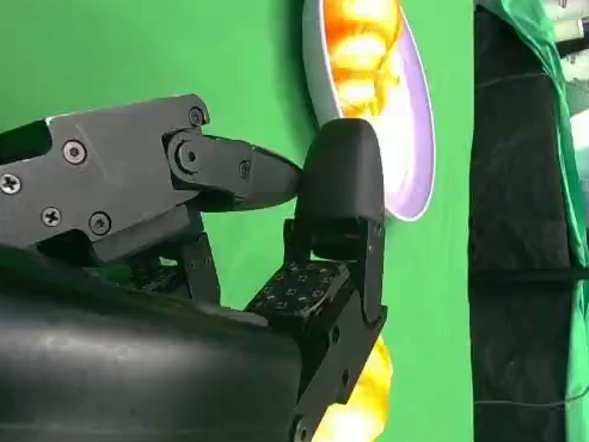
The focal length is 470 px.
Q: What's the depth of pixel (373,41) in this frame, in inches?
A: Roughly 11.0 in from the viewpoint.
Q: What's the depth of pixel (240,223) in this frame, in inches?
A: Roughly 8.4 in from the viewpoint.
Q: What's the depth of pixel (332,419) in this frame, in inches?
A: Roughly 8.1 in from the viewpoint.
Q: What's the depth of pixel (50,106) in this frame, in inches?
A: Roughly 5.9 in from the viewpoint.
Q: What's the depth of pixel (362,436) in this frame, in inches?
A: Roughly 8.4 in from the viewpoint.
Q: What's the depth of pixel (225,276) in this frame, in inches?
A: Roughly 8.0 in from the viewpoint.
